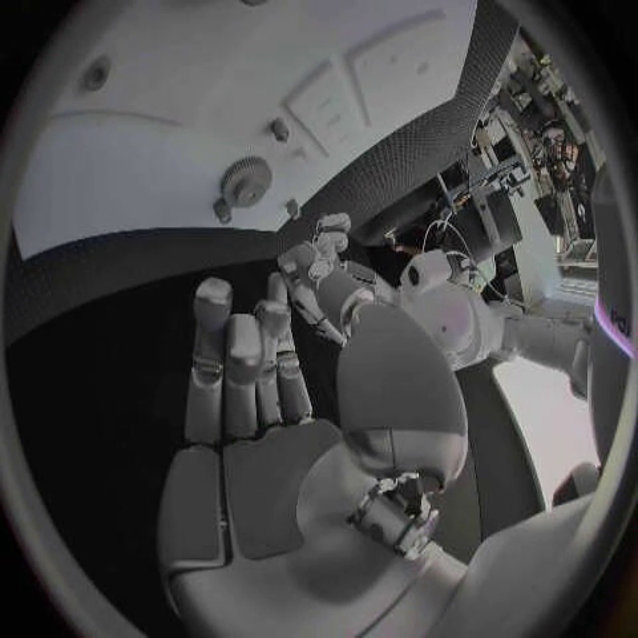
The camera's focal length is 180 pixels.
Question: Depth to the short peg near x=279, y=129, please. Give it in centimetres. No need to be exact. Return JSON.
Answer: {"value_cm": 13}

Question: Determine whether the surface at x=350, y=205 is located at a distance greater than 70 centimeters from the camera. Return JSON.
Answer: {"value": false}

Question: From this vantage point, how far off is the small gear near x=245, y=177 in centimetres? No need to be exact. Return JSON.
Answer: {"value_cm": 16}

Question: Looking from the camera, how much further away is the surface at x=392, y=227 than the surface at x=302, y=128 in centimetres? No need to be exact. Return JSON.
Answer: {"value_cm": 133}

Question: closest to cam between the surface at x=327, y=164 and the surface at x=406, y=170? Return JSON.
Answer: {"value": "surface at x=327, y=164"}

Question: Determine whether the surface at x=282, y=137 is located at a distance greater than 8.8 centimeters from the camera. Return JSON.
Answer: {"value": true}

Question: Depth to the surface at x=243, y=160, please. Give it in centimetres. No need to be exact. Return JSON.
Answer: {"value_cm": 15}

